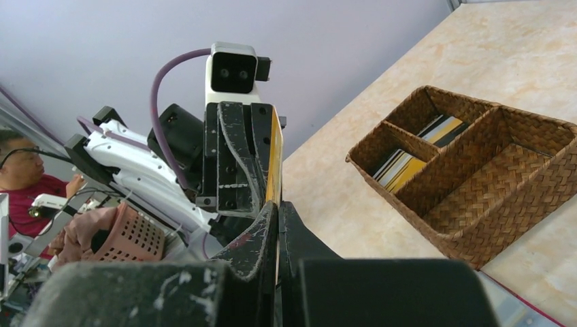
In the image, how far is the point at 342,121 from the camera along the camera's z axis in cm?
77.0

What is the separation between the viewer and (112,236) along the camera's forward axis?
0.814 metres

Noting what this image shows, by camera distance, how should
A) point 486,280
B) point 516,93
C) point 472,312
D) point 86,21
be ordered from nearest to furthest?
1. point 472,312
2. point 486,280
3. point 516,93
4. point 86,21

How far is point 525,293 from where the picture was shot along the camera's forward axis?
0.310 meters

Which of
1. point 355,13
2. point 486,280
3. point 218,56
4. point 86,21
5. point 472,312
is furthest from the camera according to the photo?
point 355,13

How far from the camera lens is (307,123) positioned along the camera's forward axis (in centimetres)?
86.3

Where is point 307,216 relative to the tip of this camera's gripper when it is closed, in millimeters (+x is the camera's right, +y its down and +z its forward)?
(44, 87, 466)

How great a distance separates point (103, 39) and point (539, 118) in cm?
81.7

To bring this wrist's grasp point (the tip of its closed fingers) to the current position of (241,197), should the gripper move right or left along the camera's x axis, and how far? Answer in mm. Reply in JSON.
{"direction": "left", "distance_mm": 35}

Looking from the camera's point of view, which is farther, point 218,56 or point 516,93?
point 516,93

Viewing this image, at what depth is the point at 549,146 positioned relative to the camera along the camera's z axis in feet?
1.211

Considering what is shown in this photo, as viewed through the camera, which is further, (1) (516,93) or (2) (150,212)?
(2) (150,212)

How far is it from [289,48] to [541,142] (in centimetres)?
57.5

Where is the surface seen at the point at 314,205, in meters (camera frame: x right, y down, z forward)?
(0.055, 0.084, 0.625)

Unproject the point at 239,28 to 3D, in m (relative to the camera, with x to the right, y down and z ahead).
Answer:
(-0.121, -0.333, 0.716)

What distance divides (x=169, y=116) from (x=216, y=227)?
265 mm

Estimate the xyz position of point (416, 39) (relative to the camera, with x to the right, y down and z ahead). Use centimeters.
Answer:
(36.3, -35.8, 83.2)

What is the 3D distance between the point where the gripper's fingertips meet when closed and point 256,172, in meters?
0.084

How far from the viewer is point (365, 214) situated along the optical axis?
52.1cm

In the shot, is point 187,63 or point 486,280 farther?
point 187,63

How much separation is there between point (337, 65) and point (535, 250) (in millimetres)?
625

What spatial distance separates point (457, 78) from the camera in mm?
594

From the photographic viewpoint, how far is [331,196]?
61.0cm

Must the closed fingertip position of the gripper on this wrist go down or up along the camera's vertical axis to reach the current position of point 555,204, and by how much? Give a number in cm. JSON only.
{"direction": "down", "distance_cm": 2.4}

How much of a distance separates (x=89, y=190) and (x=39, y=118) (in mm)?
204

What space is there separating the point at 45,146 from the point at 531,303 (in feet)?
3.122

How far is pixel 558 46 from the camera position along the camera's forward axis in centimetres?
48.9
